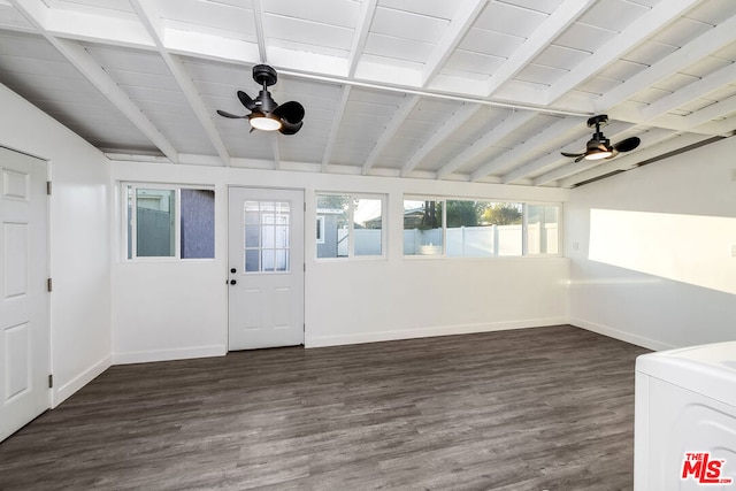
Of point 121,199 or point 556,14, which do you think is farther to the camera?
point 121,199

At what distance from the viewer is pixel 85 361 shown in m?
2.97

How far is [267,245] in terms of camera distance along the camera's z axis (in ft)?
13.2

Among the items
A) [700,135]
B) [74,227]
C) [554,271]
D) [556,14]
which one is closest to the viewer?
[556,14]

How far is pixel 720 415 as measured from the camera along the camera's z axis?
33.3 inches

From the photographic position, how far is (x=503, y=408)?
254 centimetres

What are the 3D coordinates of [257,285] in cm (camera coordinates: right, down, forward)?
(-145, 52, 396)

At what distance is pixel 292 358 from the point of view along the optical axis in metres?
3.67

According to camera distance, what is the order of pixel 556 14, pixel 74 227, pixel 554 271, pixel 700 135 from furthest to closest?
pixel 554 271 > pixel 700 135 > pixel 74 227 > pixel 556 14

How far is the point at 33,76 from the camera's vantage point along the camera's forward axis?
2186 millimetres

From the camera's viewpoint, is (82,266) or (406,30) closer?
(406,30)

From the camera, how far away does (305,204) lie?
4047 mm

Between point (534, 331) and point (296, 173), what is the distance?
14.0ft

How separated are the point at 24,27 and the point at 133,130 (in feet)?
4.63

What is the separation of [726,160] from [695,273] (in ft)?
4.22

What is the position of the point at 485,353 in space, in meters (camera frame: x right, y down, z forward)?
(1.48, 1.35, 3.80)

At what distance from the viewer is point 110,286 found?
135 inches

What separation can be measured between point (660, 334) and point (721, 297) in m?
0.79

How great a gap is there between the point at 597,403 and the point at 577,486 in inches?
46.2

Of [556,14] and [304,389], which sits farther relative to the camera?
[304,389]

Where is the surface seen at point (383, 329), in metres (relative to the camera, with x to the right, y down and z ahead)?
(0.22, 1.19, 4.32)

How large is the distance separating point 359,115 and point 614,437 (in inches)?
129

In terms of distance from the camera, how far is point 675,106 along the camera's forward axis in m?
2.64
